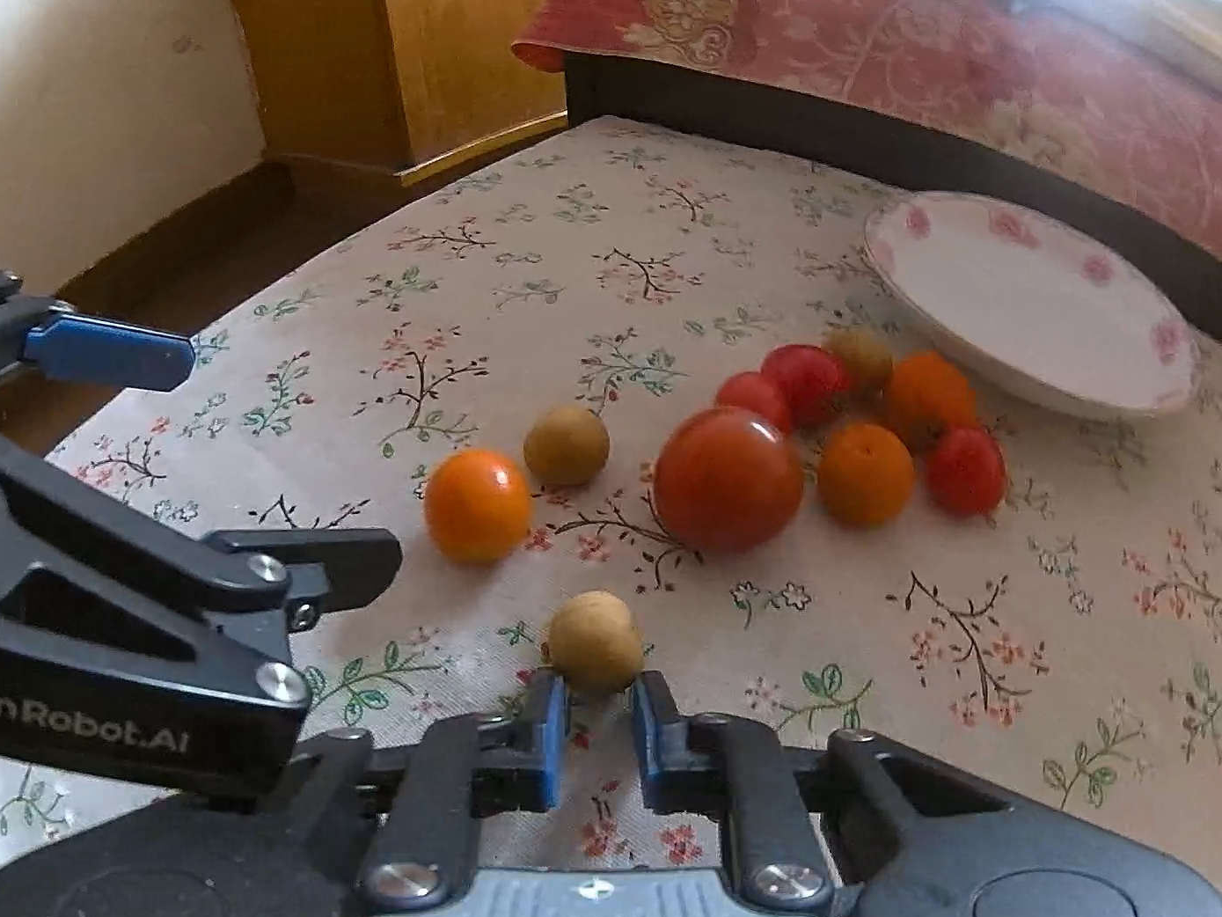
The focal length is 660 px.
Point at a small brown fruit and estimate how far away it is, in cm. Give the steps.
Location: (567, 444)
Edges: (539, 419), (595, 475)
Span in pixels = √((595 − 539)² + (475 − 419)²) = 79 px
Real span ≈ 2.6 cm
Distance = focal length × real span ÷ span in pixels = 660 × 2.6 ÷ 79 = 21.7 cm
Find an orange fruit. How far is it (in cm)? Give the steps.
Location: (479, 496)
Edges: (477, 449), (477, 564)
Span in pixels = 564 − 449 = 115 px
Real span ≈ 3.3 cm
Distance = focal length × real span ÷ span in pixels = 660 × 3.3 ÷ 115 = 18.9 cm
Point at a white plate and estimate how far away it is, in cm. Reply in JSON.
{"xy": [1035, 305], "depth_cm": 26.3}
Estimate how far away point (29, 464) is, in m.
0.074
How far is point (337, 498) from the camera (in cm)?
21.8
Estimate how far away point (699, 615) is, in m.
0.185
